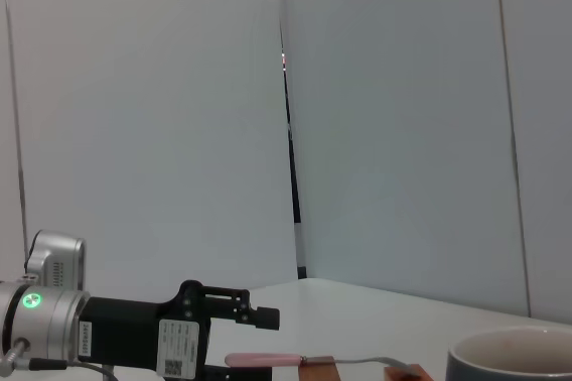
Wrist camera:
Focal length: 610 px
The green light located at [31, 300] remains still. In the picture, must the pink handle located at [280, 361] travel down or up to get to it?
Up.

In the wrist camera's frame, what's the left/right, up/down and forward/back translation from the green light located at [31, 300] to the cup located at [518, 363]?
Right by 29.7 cm / down by 1.0 cm / back by 9.8 cm.

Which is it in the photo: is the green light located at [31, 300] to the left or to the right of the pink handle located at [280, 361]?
Left.

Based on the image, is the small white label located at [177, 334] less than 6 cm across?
Yes.

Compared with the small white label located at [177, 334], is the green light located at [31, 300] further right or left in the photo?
Left.

